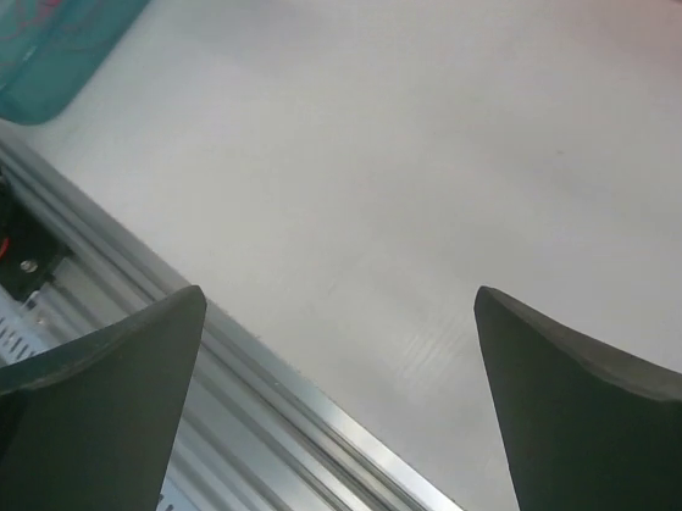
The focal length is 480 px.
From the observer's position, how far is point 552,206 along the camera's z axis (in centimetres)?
35.9

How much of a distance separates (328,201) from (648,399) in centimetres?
34.7

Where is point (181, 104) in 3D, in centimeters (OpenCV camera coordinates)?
(-16.0, -15.1, 47.0)

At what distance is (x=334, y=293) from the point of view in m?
0.38

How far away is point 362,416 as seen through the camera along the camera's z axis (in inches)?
13.93

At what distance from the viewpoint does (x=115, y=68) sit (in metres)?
0.51

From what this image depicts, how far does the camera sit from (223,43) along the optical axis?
47.8cm

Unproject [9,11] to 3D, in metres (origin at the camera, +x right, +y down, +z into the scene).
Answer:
(-0.307, -0.225, 0.431)

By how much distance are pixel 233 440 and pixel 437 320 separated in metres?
0.18

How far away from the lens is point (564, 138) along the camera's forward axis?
371 mm

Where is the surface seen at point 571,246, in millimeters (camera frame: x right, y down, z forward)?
(169, -6, 348)

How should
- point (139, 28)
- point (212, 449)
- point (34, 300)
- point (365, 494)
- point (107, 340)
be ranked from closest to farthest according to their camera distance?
point (107, 340)
point (365, 494)
point (212, 449)
point (34, 300)
point (139, 28)

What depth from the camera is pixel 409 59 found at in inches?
16.62

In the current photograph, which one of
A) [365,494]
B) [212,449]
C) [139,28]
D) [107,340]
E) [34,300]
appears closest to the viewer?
[107,340]

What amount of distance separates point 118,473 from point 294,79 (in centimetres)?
40.7

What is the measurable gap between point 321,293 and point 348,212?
71 millimetres

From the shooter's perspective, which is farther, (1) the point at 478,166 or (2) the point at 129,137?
(2) the point at 129,137

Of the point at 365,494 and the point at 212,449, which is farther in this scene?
the point at 212,449

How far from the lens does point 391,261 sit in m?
0.38

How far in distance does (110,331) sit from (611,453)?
0.10 meters

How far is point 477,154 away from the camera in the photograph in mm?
384

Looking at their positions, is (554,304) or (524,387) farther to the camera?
(554,304)

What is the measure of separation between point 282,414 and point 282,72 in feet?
1.01
